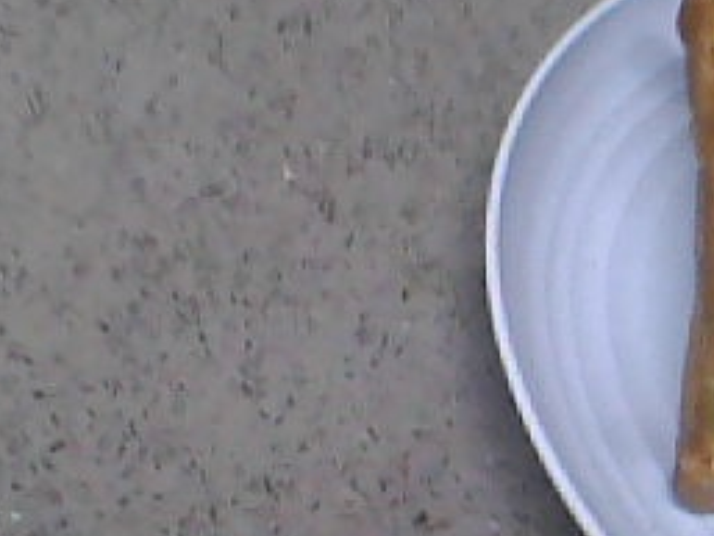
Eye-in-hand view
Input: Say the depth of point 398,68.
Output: 36.1 cm
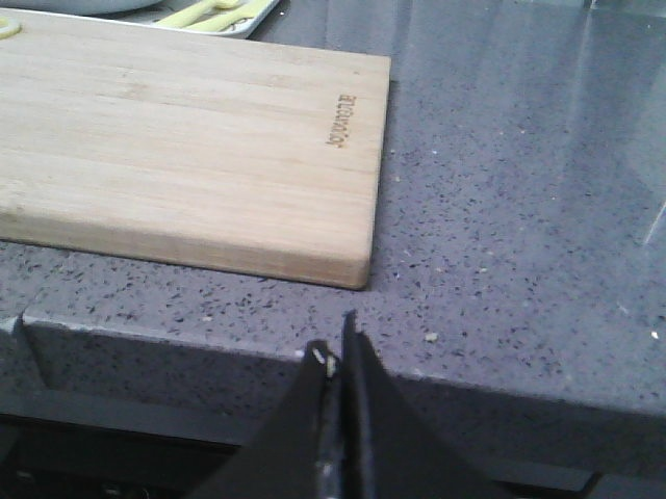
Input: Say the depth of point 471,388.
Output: 16.7 cm
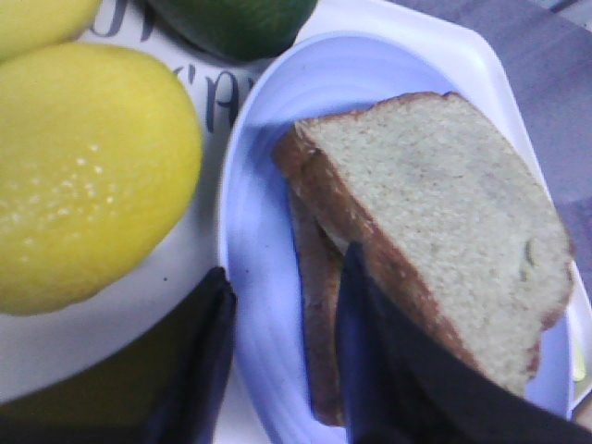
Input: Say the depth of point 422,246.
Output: 15.7 cm
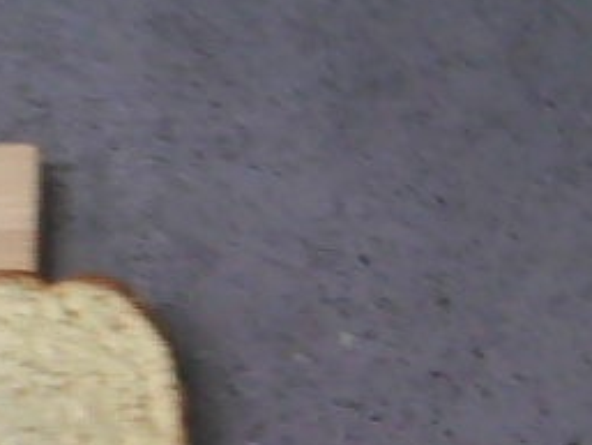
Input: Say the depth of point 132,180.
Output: 36.1 cm
